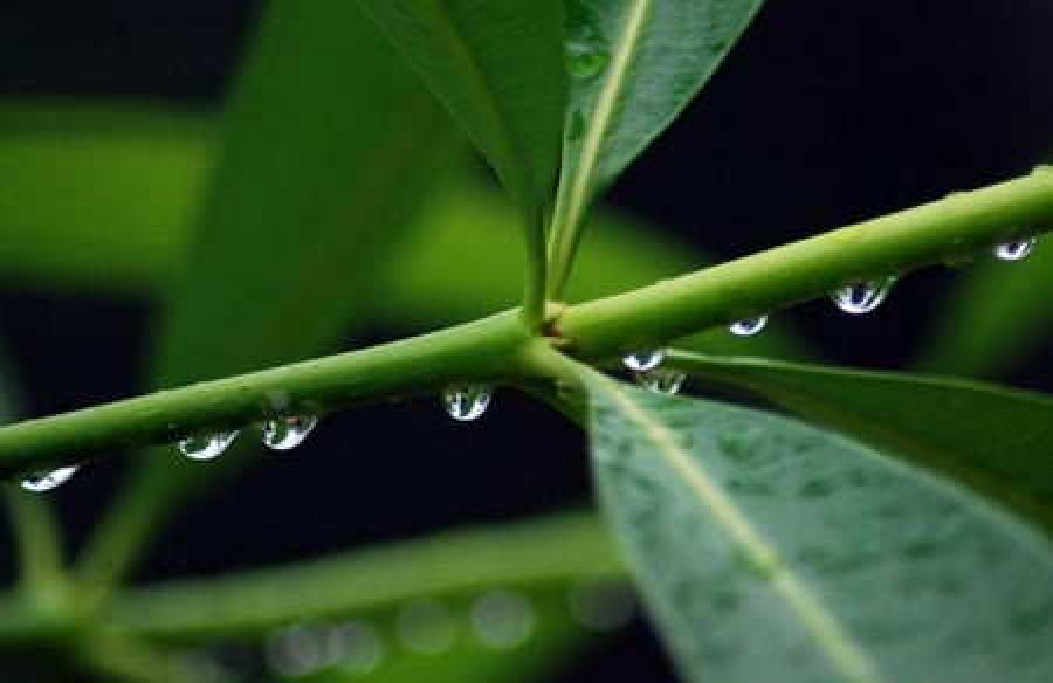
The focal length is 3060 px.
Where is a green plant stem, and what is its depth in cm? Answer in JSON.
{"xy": [368, 581], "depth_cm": 29.9}
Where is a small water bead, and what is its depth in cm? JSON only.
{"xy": [862, 295], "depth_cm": 18.8}
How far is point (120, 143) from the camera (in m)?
0.303
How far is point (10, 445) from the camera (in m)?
0.181
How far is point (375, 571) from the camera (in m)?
0.299
